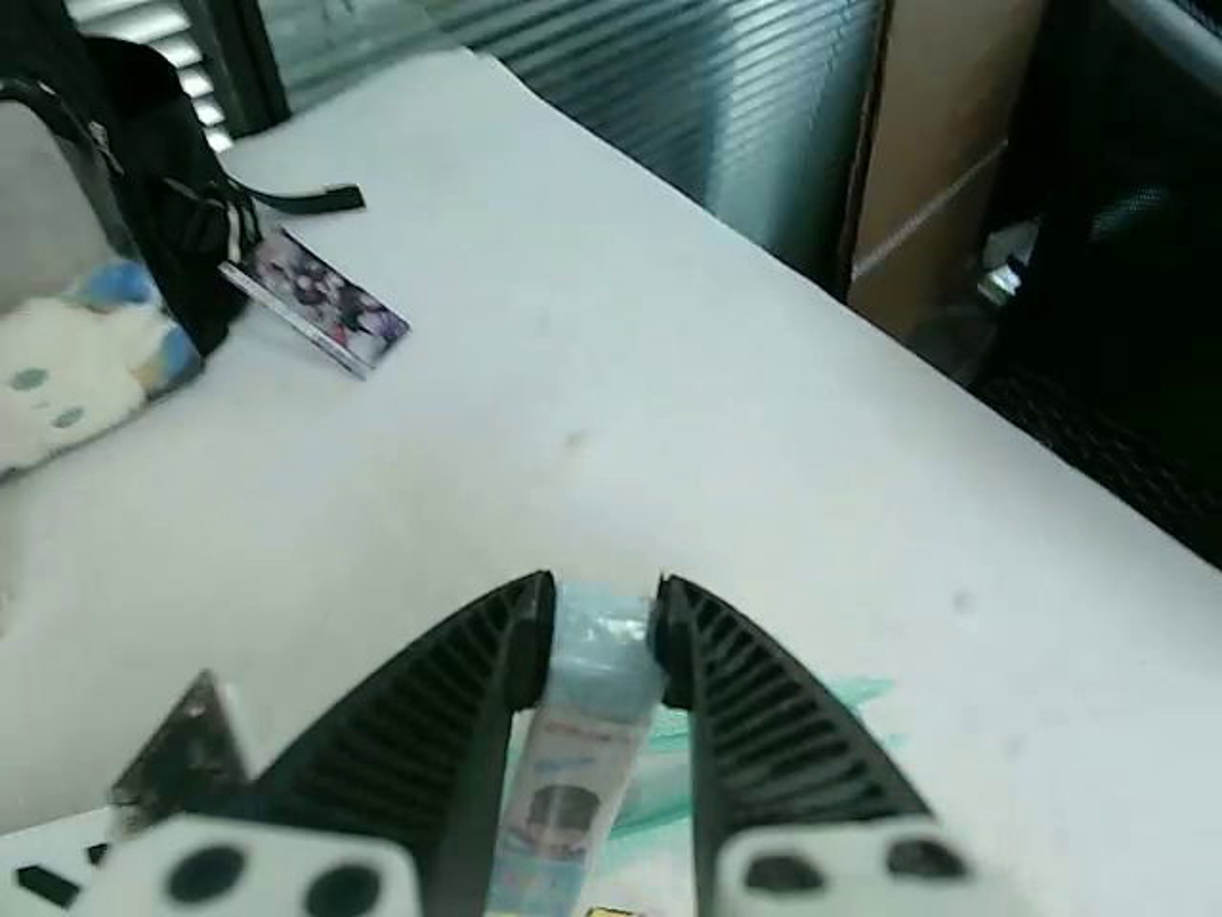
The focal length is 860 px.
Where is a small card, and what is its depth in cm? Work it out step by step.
Position in the image: (316, 298)
Edges: (251, 250), (386, 354)
Span in pixels = √((386 - 251)² + (354 - 250)²) = 170 px
Physical span ≈ 9.7 cm
Depth = focal length × physical span / span in pixels = 860 × 9.7 / 170 = 49.1 cm
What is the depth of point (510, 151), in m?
0.653
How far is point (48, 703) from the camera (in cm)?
39.7
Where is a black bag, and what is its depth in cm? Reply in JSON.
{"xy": [134, 136], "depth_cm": 43.1}
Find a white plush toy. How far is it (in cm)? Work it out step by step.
Position in the image: (65, 373)
Edges: (42, 297), (106, 430)
Span in pixels = √((106 - 42)² + (430 - 297)²) = 148 px
Physical span ≈ 8.1 cm
Depth = focal length × physical span / span in pixels = 860 × 8.1 / 148 = 47.1 cm
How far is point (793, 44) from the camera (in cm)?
103.6
